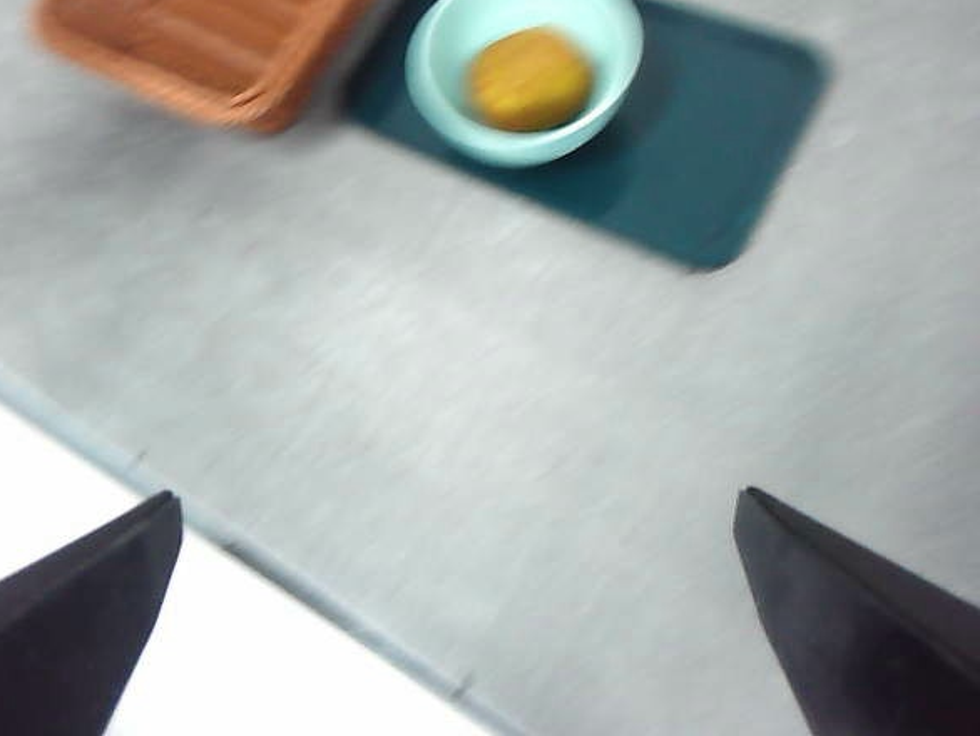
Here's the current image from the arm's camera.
Query: how much left or right till im lined up with the mint-green bowl at (445,49)
In m, please.
Result: left by 0.007 m
Query: Robot, how far are your fingertips from the orange-brown fruit at (529,79)? In m, please.
Result: 0.340 m
Query: What left-right and up-down translation of the end effector aligns it with the plate at (711,134), leaving depth alone? In m, please.
Result: right by 0.146 m, up by 0.021 m
Query: Tell me how much farther the gripper must advance to line up with the plate at (711,134). In m, please.
Result: 0.344 m
Query: The mint-green bowl at (445,49): how far in front of the fingers, along the direction the hand points? In m, please.
Result: 0.360 m
Query: What vertical jog, in the gripper's own frame, puts the fingertips in line with the mint-green bowl at (445,49)? In m, please.
Result: up by 0.067 m
